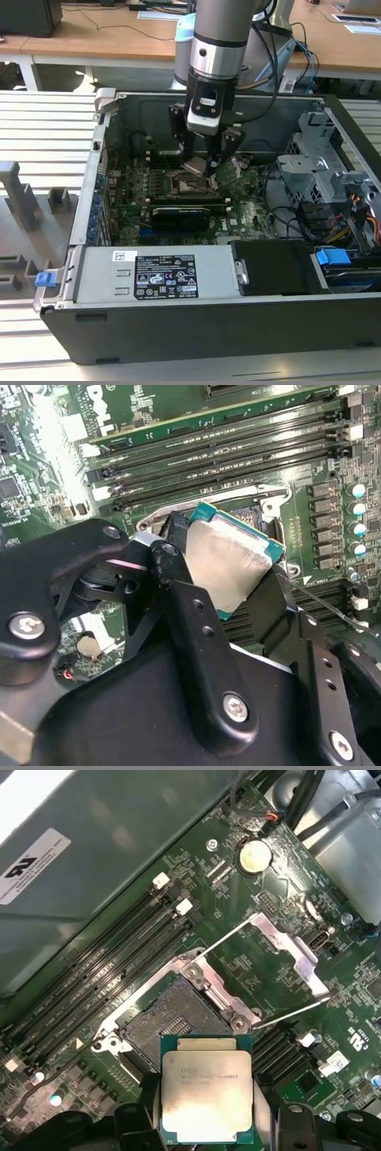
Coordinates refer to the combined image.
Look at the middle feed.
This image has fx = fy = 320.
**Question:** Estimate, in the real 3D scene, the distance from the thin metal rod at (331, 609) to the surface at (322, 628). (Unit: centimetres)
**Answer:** roughly 12 cm

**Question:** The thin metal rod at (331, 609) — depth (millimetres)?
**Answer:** roughly 229 mm

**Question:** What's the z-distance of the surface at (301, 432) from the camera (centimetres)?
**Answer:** roughly 18 cm

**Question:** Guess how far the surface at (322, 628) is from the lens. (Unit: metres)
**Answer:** roughly 0.12 m

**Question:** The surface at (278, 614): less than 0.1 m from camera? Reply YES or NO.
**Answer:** NO

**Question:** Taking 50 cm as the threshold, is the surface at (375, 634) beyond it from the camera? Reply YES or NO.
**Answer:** NO

